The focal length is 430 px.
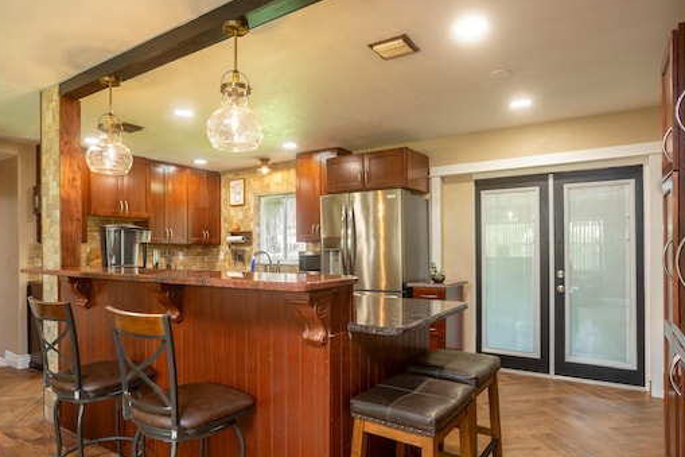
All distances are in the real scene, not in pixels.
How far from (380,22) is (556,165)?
2710 millimetres

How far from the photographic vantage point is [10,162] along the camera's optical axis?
4.95m

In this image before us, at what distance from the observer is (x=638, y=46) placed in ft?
9.07

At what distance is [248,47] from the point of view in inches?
104

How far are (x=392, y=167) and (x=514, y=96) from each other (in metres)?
1.37

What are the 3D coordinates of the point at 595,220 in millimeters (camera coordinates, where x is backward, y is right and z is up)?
(-4251, 2444, 70)

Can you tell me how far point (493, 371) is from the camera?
7.64 feet

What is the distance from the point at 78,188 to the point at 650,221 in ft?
15.8

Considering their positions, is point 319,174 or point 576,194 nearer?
point 576,194

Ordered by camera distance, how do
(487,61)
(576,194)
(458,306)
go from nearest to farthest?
(458,306) → (487,61) → (576,194)

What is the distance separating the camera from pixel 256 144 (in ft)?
8.29

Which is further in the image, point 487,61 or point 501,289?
point 501,289

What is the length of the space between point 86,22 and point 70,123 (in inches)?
45.6

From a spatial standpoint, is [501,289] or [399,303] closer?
[399,303]

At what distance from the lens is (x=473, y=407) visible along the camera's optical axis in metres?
2.06

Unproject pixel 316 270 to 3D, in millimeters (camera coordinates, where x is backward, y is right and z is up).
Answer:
(-5044, -305, -499)

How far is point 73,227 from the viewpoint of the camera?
3184 millimetres

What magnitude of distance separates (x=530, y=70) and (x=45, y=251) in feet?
12.5

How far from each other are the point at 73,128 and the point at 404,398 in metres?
3.10

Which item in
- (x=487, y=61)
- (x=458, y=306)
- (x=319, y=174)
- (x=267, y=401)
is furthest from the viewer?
(x=319, y=174)

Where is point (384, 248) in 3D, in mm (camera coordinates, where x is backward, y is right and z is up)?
(-4402, 423, -213)

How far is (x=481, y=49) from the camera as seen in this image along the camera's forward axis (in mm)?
2741

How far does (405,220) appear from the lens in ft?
14.4
